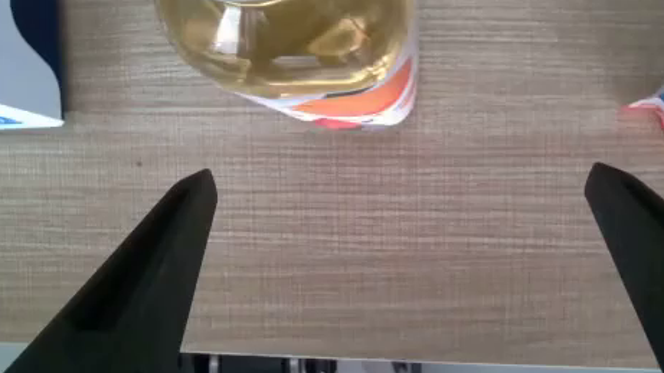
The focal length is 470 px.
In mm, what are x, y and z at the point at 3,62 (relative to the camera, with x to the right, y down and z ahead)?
(-154, -58, 232)

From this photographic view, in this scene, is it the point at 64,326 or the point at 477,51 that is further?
the point at 477,51

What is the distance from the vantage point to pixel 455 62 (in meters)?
0.244

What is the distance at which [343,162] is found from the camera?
0.254 m

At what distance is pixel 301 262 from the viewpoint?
0.258 metres

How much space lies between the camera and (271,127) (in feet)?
0.852

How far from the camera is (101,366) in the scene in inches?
2.65

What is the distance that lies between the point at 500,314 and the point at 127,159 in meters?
0.224

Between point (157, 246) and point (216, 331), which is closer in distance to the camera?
point (157, 246)

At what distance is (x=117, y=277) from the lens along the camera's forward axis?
8.3cm

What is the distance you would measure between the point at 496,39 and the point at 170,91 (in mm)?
178

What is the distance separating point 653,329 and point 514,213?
15.5cm

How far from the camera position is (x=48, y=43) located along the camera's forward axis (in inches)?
10.14

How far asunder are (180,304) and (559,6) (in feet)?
0.761

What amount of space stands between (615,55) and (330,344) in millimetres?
212

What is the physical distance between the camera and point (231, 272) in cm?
26.5

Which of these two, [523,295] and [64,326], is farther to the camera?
[523,295]

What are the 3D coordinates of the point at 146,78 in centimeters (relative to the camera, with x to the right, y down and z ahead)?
(-10.3, -6.0, 27.2)

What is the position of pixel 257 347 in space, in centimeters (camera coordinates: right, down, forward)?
(-4.2, 9.1, 26.3)

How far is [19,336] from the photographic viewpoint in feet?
0.944

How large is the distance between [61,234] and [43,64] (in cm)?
9.6
